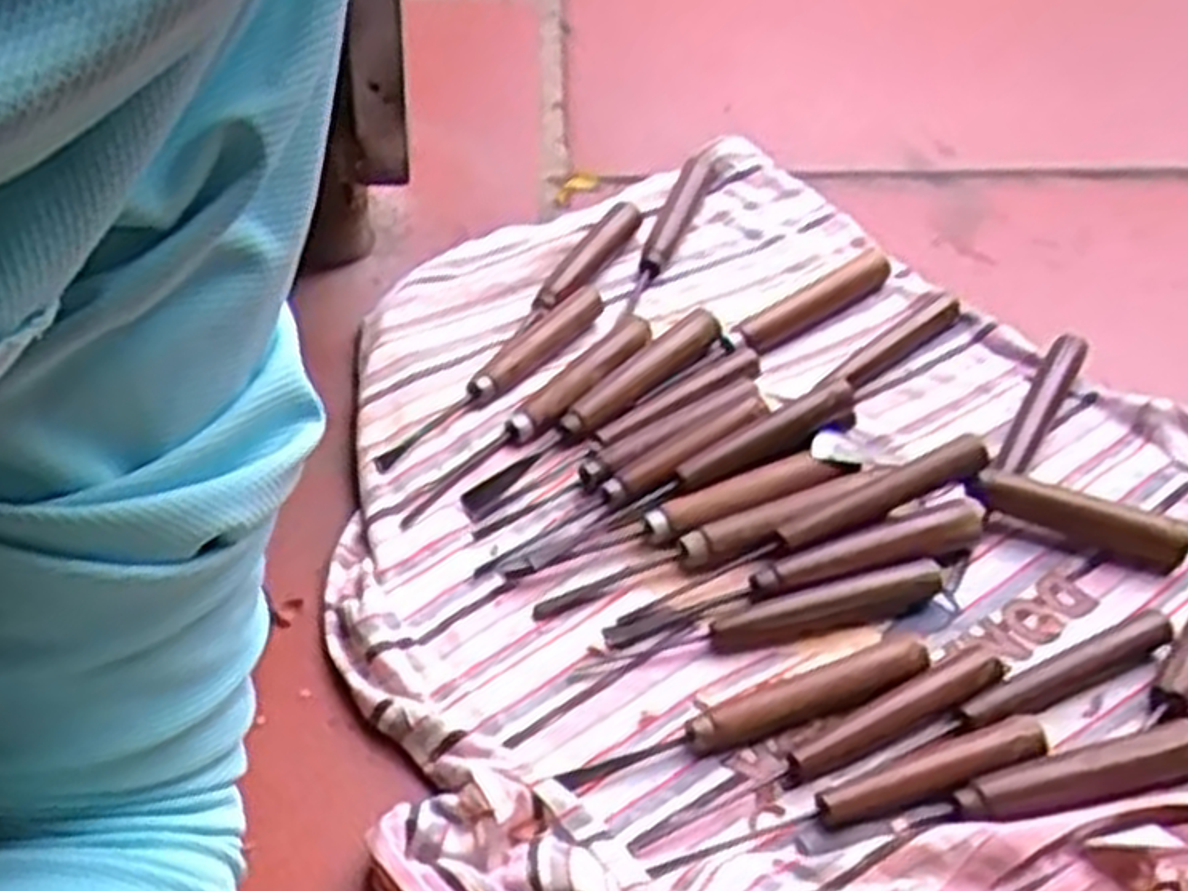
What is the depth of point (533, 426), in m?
0.693
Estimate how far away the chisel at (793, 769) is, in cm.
56.3
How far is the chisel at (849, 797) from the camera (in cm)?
54.0
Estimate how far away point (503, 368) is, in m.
0.722
